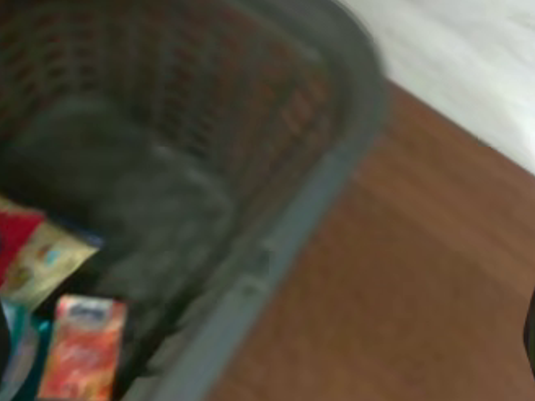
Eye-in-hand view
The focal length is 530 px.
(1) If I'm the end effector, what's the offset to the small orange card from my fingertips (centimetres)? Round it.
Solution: left by 14, then down by 25, then forward by 24
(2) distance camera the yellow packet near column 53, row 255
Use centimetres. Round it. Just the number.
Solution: 42
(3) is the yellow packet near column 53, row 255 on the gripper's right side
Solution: Nope.
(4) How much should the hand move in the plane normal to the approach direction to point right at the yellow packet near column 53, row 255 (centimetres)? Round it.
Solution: left by 17, then down by 20
